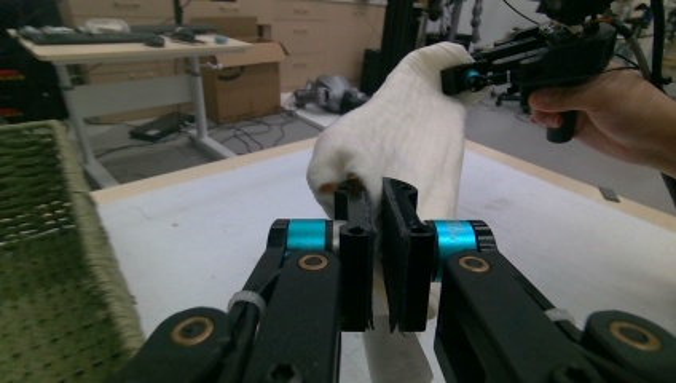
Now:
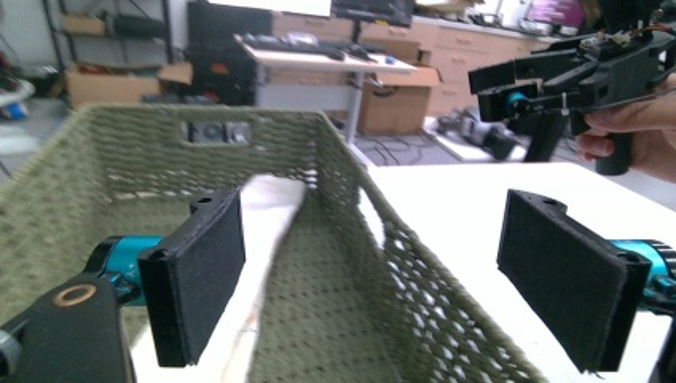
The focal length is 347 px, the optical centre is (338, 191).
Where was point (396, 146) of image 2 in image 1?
[257, 128]
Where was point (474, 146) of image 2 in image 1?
[333, 113]
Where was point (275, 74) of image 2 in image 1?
[88, 72]
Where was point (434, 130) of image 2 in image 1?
[292, 105]
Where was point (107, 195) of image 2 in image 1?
out of view
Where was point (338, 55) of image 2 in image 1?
[157, 40]
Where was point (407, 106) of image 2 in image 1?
[258, 85]
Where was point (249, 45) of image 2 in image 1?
[30, 41]
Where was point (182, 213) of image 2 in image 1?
out of view
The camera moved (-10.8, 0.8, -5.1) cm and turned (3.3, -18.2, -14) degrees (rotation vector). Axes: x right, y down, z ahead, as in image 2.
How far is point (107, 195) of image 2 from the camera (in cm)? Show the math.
Same point in image 1: out of view, so can't triangulate
Depth ≈ 39.0 cm
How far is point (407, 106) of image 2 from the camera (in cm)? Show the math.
Same point in image 1: (258, 85)
Lens distortion: small
With the camera's turn undone = (258, 85) rotated by (-3.3, 18.2, 14) degrees = (394, 105)
Shift in x = 394 - 407 = -13 px
Pixels from centre = 394 - 338 = 56 px
Depth = (focal length × move right - pixels from centre × move ahead) / shift = (347 × (-10.8) - 56 × (-5.1)) / (-13) = (-3747.6 - (-285.6)) / (-13) = -3462 / (-13) = 266.3 cm
